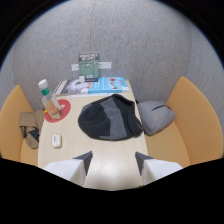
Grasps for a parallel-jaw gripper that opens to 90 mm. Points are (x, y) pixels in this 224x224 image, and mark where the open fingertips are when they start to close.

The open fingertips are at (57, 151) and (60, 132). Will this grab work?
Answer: Yes

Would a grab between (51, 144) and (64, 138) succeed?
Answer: Yes

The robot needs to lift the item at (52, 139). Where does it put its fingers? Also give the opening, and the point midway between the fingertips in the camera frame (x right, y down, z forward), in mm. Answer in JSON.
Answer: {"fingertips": [[51, 142], [64, 140]], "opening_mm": 67, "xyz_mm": [-226, 120, 294]}

